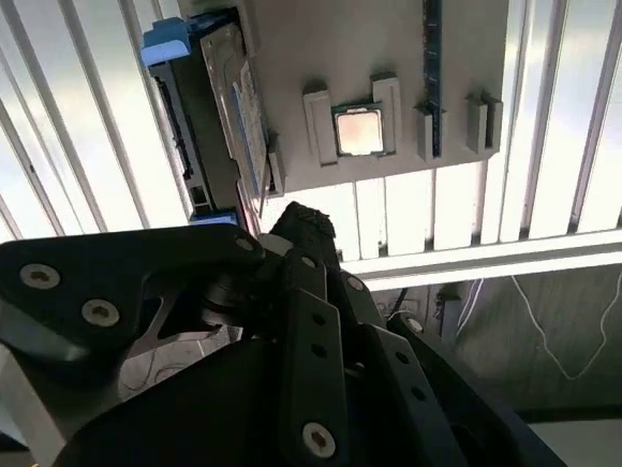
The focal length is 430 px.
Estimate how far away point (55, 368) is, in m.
0.068
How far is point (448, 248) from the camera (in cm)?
37.5
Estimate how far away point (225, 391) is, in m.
0.074
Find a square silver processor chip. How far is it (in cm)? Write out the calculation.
Pixel: (358, 126)
Edge pixels: (357, 109), (361, 155)
Apparent size = √((361 - 357)² + (155 - 109)²) = 46 px
True size ≈ 3.3 cm
Depth = focal length × true size / apparent size = 430 × 3.3 / 46 = 30.8 cm
